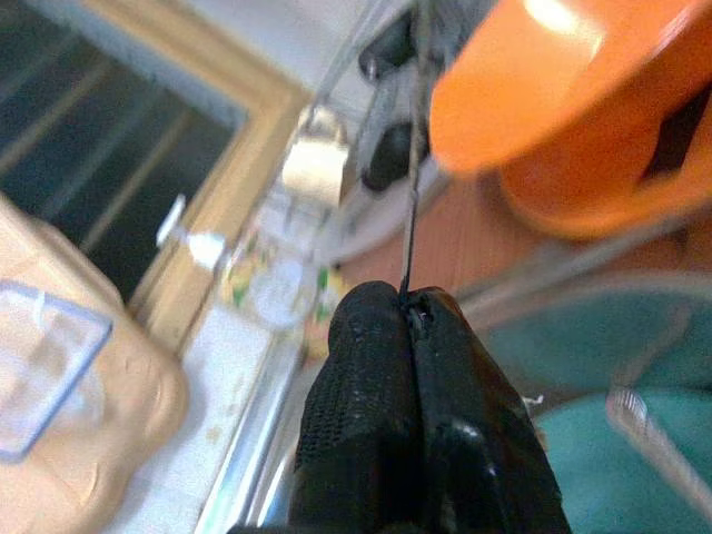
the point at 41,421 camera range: 34 centimetres
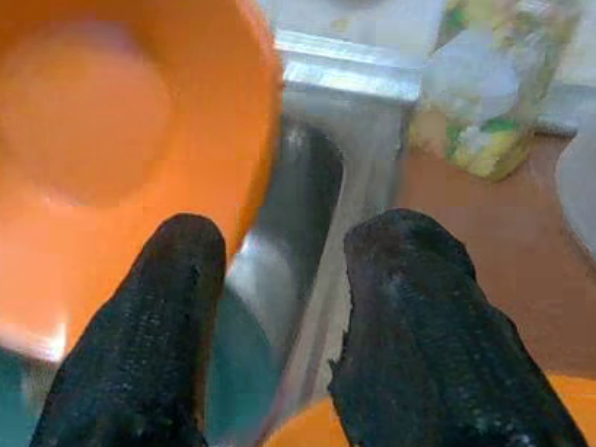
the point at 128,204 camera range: 27 centimetres
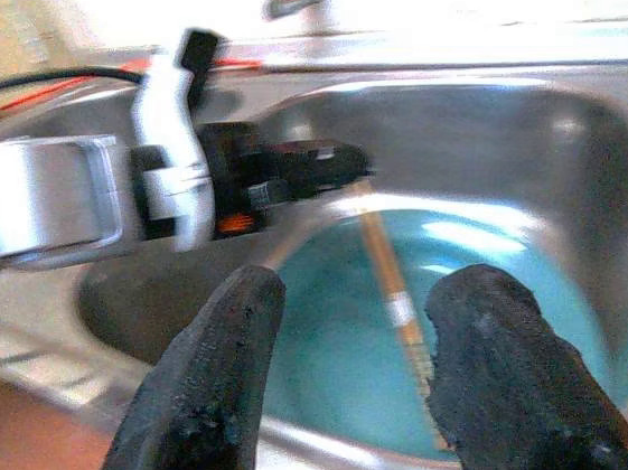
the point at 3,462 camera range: 20 centimetres
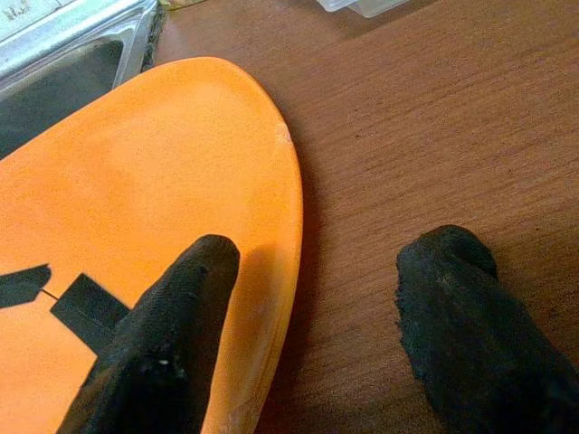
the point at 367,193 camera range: 12 centimetres
